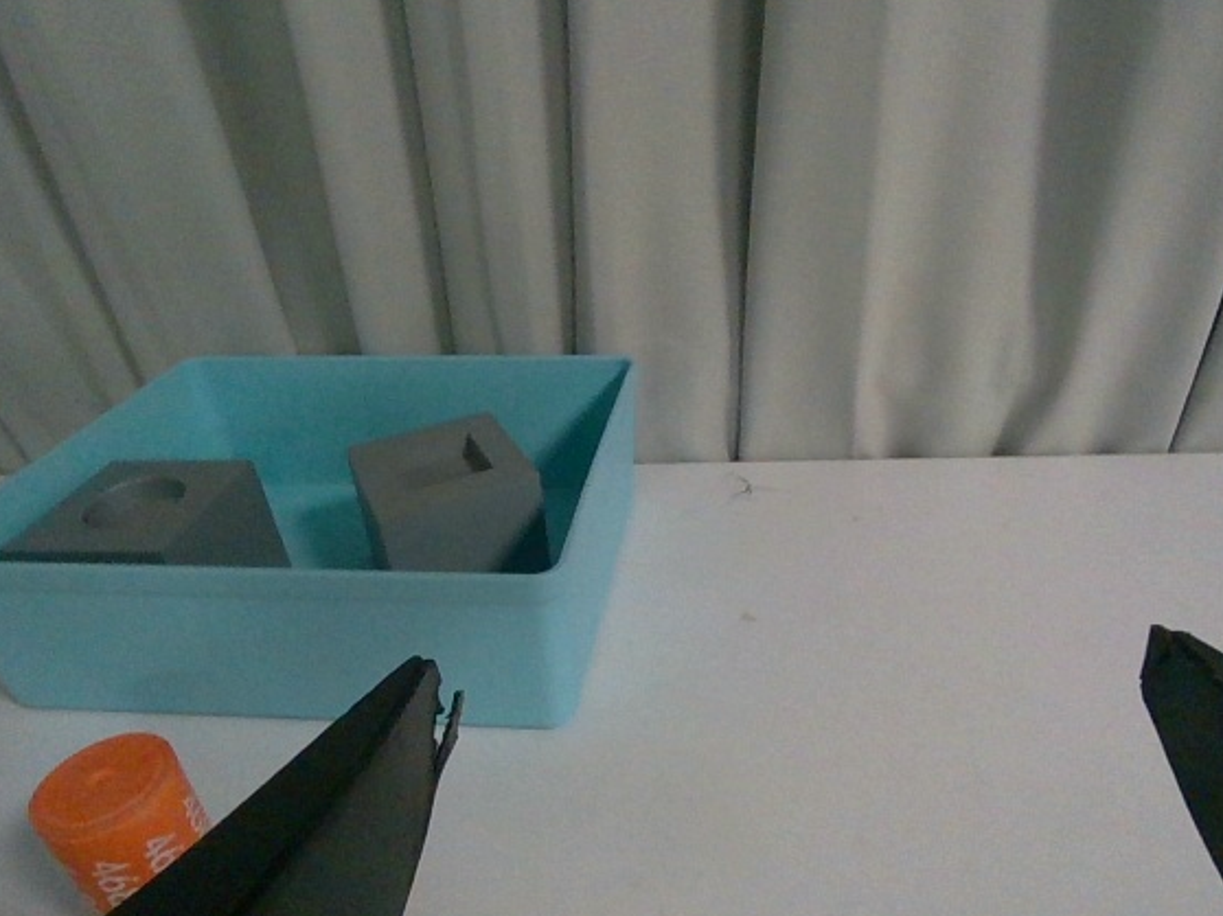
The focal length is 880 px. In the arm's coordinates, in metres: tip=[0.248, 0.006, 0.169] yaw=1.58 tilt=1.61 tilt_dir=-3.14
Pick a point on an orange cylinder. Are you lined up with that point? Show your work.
Orange cylinder: pixel (123, 814)
Spot straight below the gripper: below the image
Offset right in the image ≈ -0.213 m
Offset up in the image ≈ 0.136 m
Image right, in the arm's axes = (cos(yaw), sin(yaw)) = (cos(1.58), sin(1.58)) = (-0.009, 1.000)
Image up, in the arm's axes = (-sin(yaw), cos(yaw)) = (-1.000, -0.009)
Move = offset right * image right + offset up * image up = -0.213 * (-0.009, 1.000) + 0.136 * (-1.000, -0.009) = (-0.134, -0.214) m
Target = tip + move = (0.248, 0.006) + (-0.134, -0.214) = (0.114, -0.208) m
Distance to move = sqrt((-0.134)^2 + (-0.214)^2) = 0.252 m
Lined up (within 0.02 m)? 0.252 >= 0.02, so no
